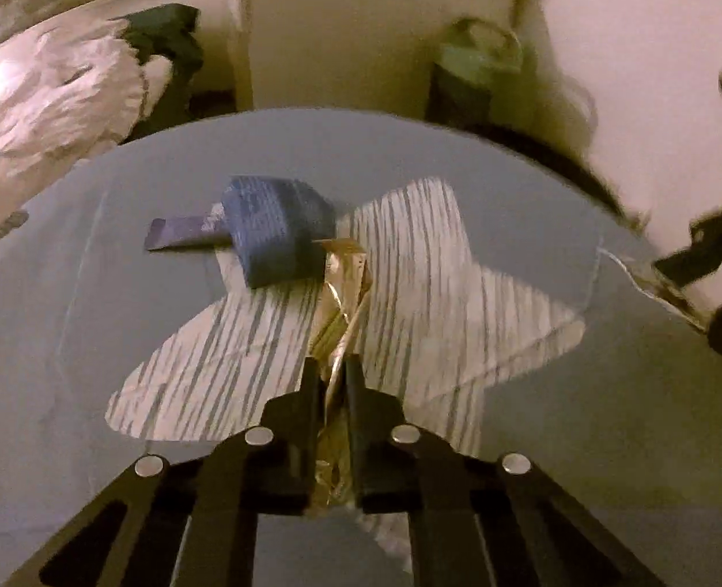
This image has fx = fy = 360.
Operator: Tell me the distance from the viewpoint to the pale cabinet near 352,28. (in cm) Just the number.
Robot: 51.7
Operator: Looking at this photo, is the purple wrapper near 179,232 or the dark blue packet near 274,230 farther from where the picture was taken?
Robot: purple wrapper
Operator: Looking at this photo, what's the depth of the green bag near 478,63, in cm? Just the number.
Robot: 47.2
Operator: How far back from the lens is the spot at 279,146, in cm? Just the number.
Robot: 24.3
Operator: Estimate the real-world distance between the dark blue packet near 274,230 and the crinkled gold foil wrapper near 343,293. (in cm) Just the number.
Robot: 4.7
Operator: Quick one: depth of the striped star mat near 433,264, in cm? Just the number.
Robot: 18.4
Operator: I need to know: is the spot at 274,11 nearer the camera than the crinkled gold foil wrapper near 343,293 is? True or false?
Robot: false
